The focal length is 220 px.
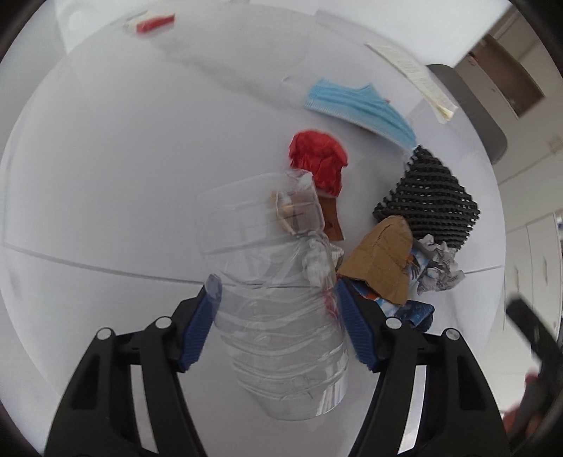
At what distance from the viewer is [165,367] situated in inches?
1.95

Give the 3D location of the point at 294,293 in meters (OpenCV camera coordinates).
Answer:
(0.009, 0.033, 0.105)

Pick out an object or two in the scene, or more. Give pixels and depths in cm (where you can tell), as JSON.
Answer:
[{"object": "red paper ball", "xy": [320, 161], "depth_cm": 18.8}, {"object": "cardboard scrap", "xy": [380, 260], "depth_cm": 13.9}, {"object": "blue face mask", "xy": [355, 105], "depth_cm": 23.7}, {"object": "brown wrapper", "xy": [330, 218], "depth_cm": 19.4}, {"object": "crumpled newspaper ball", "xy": [440, 270], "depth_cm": 16.9}, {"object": "crushed clear bottle", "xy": [278, 309]}]

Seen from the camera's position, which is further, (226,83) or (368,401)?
(226,83)

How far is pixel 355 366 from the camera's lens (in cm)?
16.9

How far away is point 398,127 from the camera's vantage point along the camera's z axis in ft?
0.779

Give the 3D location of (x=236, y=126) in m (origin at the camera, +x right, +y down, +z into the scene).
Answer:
(-0.043, -0.110, 0.211)

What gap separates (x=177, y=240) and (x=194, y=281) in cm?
3.7

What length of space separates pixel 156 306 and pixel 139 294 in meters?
0.018

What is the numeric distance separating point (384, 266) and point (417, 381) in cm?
19.5

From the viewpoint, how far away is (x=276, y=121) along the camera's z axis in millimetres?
225

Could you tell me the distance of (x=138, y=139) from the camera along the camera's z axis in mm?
181

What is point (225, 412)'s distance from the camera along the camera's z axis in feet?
0.436

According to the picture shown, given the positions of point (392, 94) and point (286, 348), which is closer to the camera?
point (286, 348)

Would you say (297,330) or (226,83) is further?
(226,83)

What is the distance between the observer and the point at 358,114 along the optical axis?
0.238 metres

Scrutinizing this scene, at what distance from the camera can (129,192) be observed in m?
0.166
